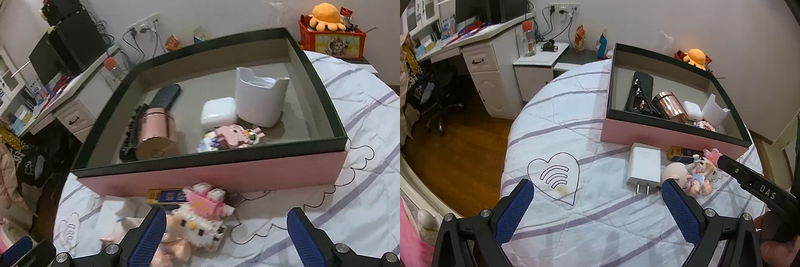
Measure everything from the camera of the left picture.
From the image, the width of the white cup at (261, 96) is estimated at 2.0 inches.
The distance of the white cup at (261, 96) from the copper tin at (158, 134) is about 4.2 inches.
